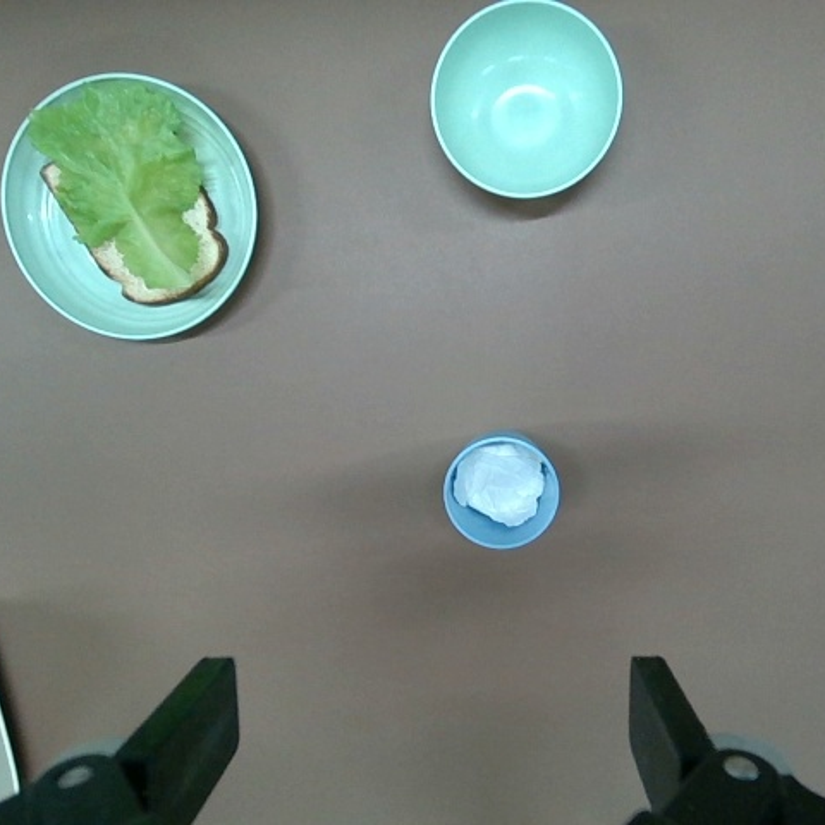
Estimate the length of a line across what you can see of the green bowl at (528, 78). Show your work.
Real span ≈ 13.7 cm
Edges: (432, 98), (621, 98)
Span in pixels = 621 - 432 = 189 px
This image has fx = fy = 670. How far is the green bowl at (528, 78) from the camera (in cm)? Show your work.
Distance from the camera = focal length · real span / span in pixels = 670 · 13.7 / 189 = 48.6 cm
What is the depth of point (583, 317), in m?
0.542
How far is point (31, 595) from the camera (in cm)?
58.7
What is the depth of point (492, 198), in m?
0.531
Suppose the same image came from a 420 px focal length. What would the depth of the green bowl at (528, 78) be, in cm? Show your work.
Distance from the camera = focal length · real span / span in pixels = 420 · 13.7 / 189 = 30.4 cm
